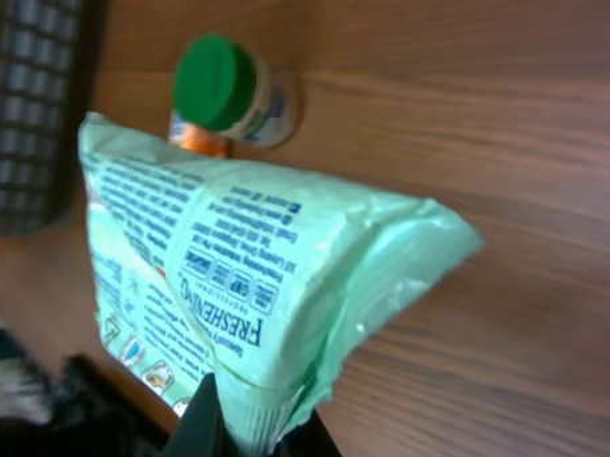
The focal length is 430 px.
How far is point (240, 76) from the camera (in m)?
0.29
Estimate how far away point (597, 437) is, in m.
0.23
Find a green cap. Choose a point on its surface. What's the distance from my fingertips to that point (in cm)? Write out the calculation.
Where the fingertips would meet: at (256, 398), depth ≈ 9.5 cm
Green cap: at (215, 74), depth ≈ 29.8 cm
Forward = object depth - fingertip depth = 29.8 - 9.5 = 20.3 cm
Right of the fingertips ≈ -2.9 cm
Down from the fingertips ≈ -14.8 cm
Distance = √(forward² + right² + down²) = √(20.3² + (-2.9)² + (-14.8)²) = 25.3 cm
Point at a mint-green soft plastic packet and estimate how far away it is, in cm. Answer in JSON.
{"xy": [263, 259], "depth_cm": 7.3}
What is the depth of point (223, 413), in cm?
7.5
